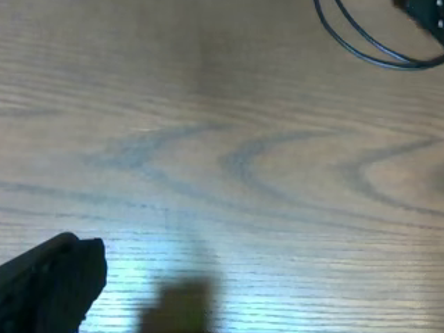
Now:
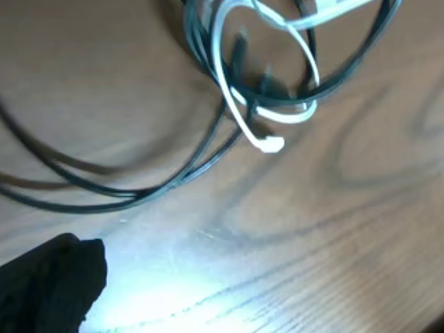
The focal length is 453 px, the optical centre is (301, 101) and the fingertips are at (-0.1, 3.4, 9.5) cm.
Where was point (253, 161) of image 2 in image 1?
[392, 142]
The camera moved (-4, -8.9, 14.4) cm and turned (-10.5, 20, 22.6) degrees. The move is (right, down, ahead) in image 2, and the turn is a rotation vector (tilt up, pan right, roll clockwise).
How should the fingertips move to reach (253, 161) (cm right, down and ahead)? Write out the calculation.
In image 1: (392, 142)
Lens distortion: small
Corrected for the turn = (392, 142) rotated by (10.5, -20, -22.6) degrees = (228, 53)
Parallax in y = 53 − 161 = -108 px
Pixels from centre = 53 − 101 = -48 px
Depth = (focal length × move down − pixels from centre × move ahead) / parallax = (453 × (-8.9) − (-48) × 14.4) / (-108) = (-4031.7 − (-691.2)) / (-108) = -3340.5 / (-108) = 30.9 cm
Right of the camera = (x − centre x) × depth / focal length = (253 − 301) × 30.9 / 453 = -3.3 cm
Down from the camera = (y − centre y) × depth / focal length = (161 − 101) × 30.9 / 453 = 4.1 cm
Offset = (right, down, depth) − fingertips = (-3.3, 4.1, 30.9) − (-0.1, 3.4, 9.5) = (-3.2, 0.7, 21.4) cm
If I closed now, would that point be between the fingertips? no
